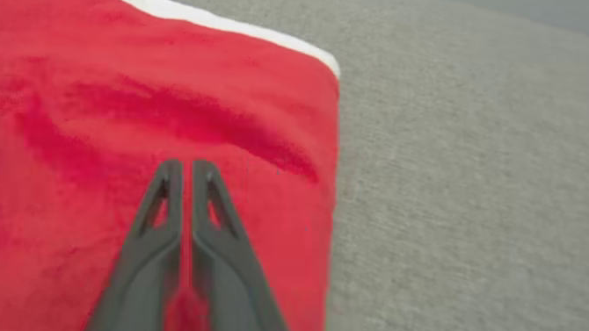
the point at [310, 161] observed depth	14cm
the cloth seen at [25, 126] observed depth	12cm
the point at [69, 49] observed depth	13cm
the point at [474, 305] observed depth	16cm
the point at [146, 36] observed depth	15cm
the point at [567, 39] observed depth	30cm
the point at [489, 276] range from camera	17cm
